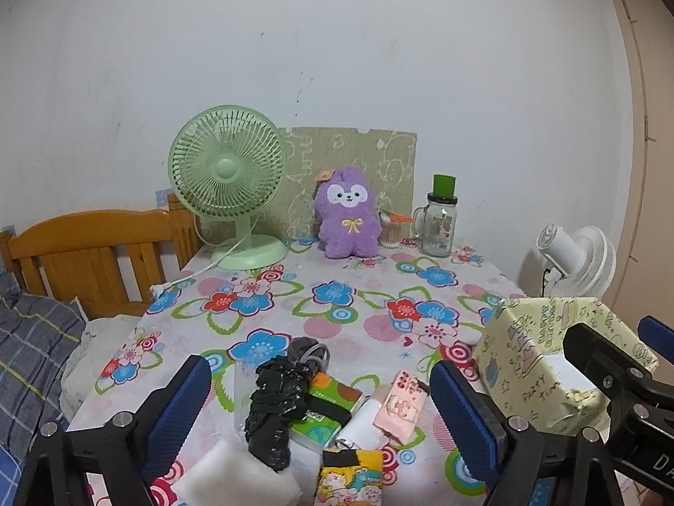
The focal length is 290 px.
To put the white folded cloth located at (240, 500) where the purple plush toy is, should it go right or left in the photo?

Right

The white folded cloth located at (240, 500) stays where it is. Does the green fan need to move up or down in the image to get there?

Down

Toward the cartoon-printed pack located at (347, 488) in the image: is the purple plush toy moved up or down?

Down

In the picture, is the purple plush toy further left or further right than the green fan?

Right

Can you tell me if the pink pouch is right or left of the black crumpled bag located at (270, 414) in this shot?

Right

From the camera's view, to reach the cartoon-printed pack located at (347, 488), which way must the green fan travel horizontally?

Right

With the pink pouch as the fixed target, is the purple plush toy moved down or up in the image?

Down

Based on the image, is the purple plush toy less than 6 centimetres across?

No

